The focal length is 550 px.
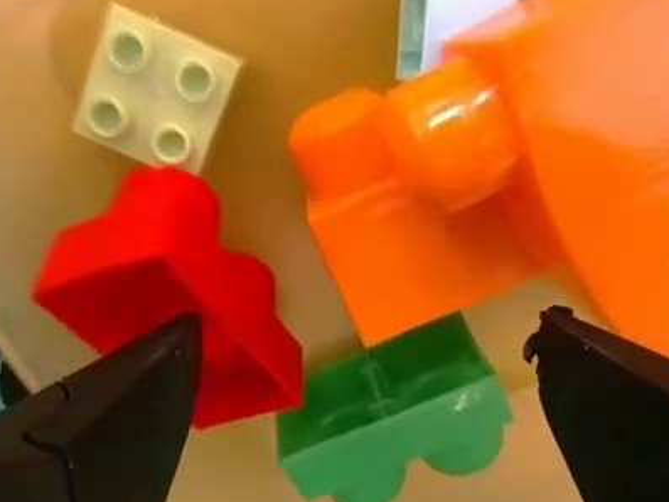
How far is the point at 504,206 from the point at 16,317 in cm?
14.7

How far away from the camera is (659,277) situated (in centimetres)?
10.4

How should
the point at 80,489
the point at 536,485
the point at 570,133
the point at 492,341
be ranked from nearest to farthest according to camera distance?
the point at 80,489 < the point at 570,133 < the point at 492,341 < the point at 536,485

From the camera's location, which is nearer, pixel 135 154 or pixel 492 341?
pixel 135 154

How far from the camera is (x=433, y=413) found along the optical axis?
148mm

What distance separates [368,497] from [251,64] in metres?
0.129

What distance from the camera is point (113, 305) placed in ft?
0.356

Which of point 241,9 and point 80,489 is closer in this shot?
point 80,489

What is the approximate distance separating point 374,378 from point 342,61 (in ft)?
0.297

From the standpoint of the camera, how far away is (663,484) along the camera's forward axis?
0.073 meters

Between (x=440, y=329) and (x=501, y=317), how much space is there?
24 millimetres

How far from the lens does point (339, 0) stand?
0.465 feet

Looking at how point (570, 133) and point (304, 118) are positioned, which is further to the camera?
point (304, 118)

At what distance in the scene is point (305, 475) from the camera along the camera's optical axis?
15.2cm

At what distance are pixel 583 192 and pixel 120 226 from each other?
0.089 metres

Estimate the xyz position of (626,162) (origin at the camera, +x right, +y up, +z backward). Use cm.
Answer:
(5.1, 1.5, -9.6)

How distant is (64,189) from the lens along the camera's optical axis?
0.153 metres

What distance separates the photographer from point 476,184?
3.85 inches

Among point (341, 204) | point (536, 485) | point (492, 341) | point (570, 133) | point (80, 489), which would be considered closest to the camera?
point (80, 489)

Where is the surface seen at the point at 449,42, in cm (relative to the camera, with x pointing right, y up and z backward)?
(2.3, 4.3, -11.1)

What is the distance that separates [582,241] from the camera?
10.0 cm

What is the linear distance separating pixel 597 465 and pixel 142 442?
7.0 cm

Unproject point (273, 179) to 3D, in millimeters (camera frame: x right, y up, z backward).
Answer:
(-18, 21, -157)
